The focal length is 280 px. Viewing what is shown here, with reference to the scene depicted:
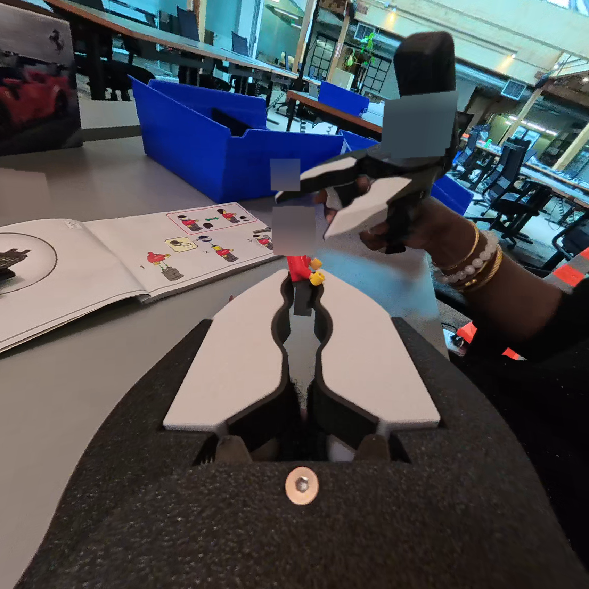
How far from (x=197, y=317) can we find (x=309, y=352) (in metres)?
0.096

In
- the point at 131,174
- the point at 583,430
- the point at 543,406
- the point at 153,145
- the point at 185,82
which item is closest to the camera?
the point at 583,430

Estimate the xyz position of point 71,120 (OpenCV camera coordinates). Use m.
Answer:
(-0.299, -0.234, 0.384)

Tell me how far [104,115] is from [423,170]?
62.3cm

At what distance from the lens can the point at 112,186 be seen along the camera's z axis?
351 mm

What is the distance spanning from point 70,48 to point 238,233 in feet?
0.994

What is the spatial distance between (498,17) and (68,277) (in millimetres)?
7725

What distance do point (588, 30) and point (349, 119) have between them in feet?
20.617

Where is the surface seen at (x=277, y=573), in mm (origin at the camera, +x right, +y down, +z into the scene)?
(-2, 40, 41)

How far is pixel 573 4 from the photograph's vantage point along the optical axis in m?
4.454

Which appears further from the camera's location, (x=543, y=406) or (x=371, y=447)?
(x=543, y=406)

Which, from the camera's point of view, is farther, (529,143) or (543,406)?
(529,143)

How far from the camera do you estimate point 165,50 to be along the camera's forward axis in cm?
215.5

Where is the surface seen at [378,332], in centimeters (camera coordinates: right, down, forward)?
(2.7, 1.2, 8.8)

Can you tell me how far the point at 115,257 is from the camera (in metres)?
0.248

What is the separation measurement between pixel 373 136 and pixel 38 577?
6.493 feet

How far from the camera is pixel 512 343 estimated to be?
1.186 ft

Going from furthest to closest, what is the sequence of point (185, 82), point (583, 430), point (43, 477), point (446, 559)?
point (185, 82)
point (583, 430)
point (43, 477)
point (446, 559)

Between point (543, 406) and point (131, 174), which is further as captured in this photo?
point (131, 174)

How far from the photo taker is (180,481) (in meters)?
0.052

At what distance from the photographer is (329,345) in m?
0.084

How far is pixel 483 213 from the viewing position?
11.877ft

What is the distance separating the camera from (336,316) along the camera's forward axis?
0.095 metres
